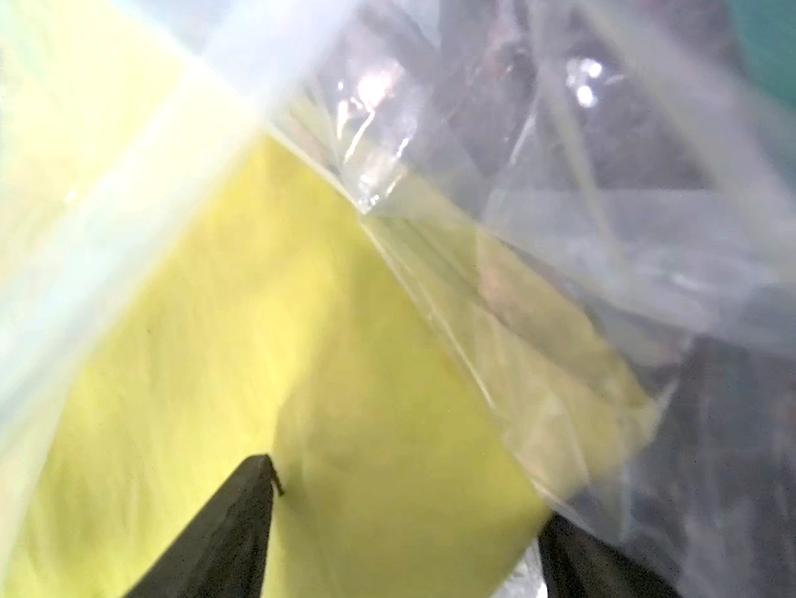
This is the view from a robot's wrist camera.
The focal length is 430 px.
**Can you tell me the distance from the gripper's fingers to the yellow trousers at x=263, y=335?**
1.8 inches

